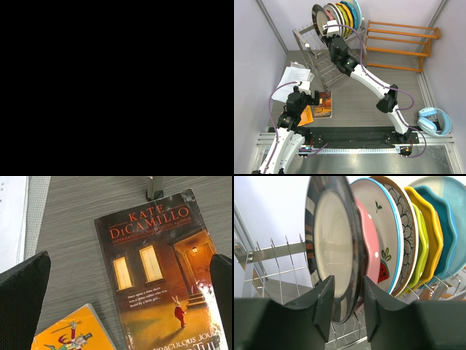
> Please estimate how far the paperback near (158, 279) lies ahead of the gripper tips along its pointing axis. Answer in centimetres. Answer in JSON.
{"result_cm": 6.6}
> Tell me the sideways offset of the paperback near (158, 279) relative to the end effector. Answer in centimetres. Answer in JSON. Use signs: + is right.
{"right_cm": 2.7}
